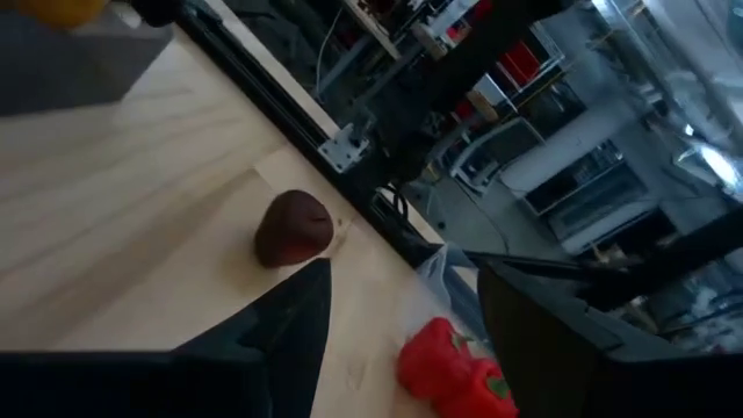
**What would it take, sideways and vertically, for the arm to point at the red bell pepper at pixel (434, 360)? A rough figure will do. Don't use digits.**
right five centimetres / down twenty-two centimetres

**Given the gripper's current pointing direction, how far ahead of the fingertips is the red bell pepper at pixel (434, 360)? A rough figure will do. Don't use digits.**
twenty-one centimetres

